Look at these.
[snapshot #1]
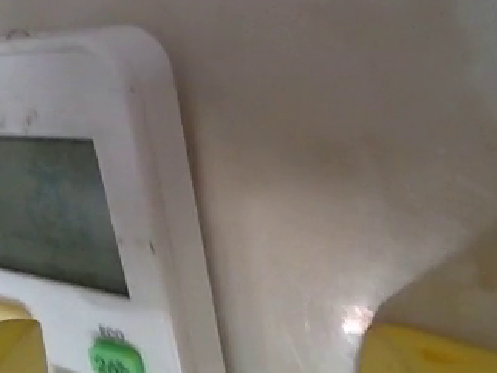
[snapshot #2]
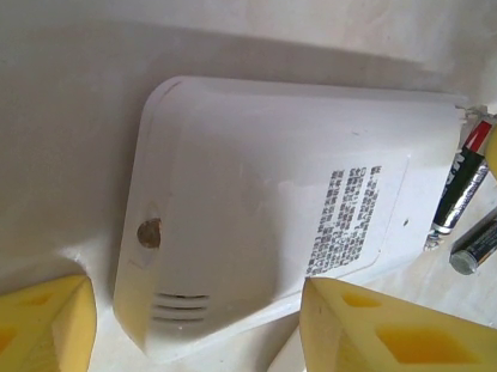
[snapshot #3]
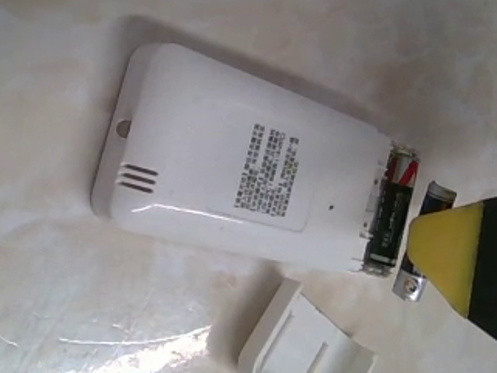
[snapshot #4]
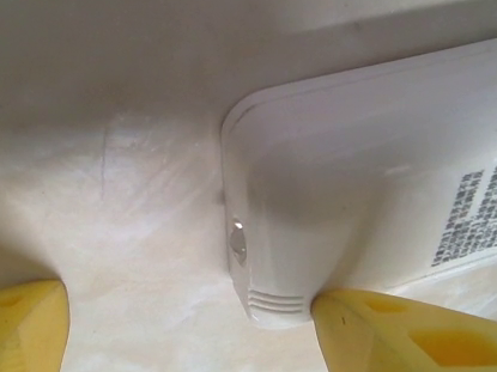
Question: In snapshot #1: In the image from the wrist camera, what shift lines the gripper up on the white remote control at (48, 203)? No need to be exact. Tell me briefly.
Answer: About 25 millimetres to the left and 19 millimetres up.

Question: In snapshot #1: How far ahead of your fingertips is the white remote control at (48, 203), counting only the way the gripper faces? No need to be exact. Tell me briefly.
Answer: Roughly 13 millimetres ahead of the tips.

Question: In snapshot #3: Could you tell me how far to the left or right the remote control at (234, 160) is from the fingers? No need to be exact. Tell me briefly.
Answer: Around 8 millimetres to the right.

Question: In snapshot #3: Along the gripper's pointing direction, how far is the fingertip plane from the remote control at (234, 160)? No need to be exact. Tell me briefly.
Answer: 86 millimetres more.

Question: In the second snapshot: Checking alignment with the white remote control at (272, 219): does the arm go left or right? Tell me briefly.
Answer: Looks like right.

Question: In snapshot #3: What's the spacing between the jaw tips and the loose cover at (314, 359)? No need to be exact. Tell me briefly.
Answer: approx 148 millimetres

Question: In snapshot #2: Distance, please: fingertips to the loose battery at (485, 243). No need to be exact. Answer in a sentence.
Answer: It's 166 millimetres.

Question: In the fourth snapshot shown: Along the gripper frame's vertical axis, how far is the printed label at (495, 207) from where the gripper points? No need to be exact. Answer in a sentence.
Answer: Move 22 millimetres up.

